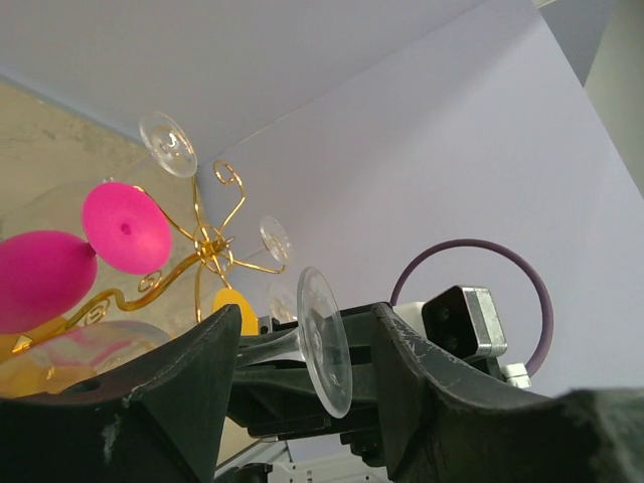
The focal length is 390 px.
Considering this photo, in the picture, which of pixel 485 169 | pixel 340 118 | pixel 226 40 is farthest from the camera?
pixel 340 118

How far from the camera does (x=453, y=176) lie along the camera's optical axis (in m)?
0.880

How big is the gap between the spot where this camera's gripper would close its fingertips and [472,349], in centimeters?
11.3

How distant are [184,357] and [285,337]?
4.63 inches

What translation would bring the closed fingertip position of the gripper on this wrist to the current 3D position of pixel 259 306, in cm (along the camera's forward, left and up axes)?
(83.9, 16.3, -13.0)

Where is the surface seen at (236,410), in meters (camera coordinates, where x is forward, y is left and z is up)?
(0.225, 0.052, -0.095)

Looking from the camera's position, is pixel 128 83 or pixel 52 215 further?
pixel 128 83

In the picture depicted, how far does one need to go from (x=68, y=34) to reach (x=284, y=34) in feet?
1.243

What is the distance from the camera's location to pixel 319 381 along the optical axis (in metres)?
0.159

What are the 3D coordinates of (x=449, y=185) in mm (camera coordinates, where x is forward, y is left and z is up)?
(882, -276, 134)

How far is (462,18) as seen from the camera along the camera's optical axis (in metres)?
0.904

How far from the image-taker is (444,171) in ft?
2.913

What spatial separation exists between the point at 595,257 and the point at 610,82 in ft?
5.144

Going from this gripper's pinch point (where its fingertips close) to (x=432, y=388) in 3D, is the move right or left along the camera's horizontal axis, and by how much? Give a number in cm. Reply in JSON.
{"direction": "right", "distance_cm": 2.7}

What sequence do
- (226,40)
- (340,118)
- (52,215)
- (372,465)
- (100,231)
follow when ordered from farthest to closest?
(340,118), (226,40), (52,215), (372,465), (100,231)

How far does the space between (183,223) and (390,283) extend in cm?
50.4

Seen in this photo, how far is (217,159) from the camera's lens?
109.9 centimetres

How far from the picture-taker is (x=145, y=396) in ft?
0.211

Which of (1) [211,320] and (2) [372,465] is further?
(2) [372,465]

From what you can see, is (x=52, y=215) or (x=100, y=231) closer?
(x=100, y=231)

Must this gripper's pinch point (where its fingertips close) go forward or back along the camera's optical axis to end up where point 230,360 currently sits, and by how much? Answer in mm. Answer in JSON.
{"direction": "back", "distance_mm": 25}

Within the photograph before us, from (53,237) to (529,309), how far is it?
2.693 ft

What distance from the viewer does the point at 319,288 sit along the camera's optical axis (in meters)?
0.186

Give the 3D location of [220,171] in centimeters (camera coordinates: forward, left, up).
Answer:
(108.9, 29.6, 20.5)

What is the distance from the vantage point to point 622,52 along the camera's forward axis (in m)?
1.852

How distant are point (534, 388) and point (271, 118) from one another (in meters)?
0.882

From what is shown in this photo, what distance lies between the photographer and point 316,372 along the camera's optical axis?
0.527 feet
